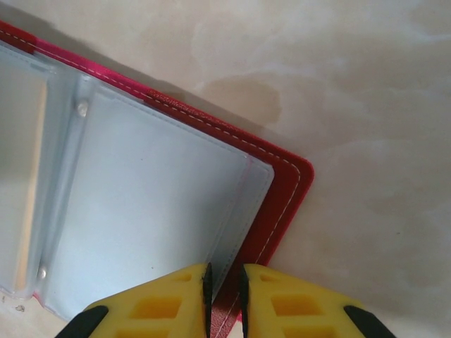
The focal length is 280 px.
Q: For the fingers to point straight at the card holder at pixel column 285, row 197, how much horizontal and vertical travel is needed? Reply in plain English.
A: 0.018 metres to the right and 0.029 metres up should do it.
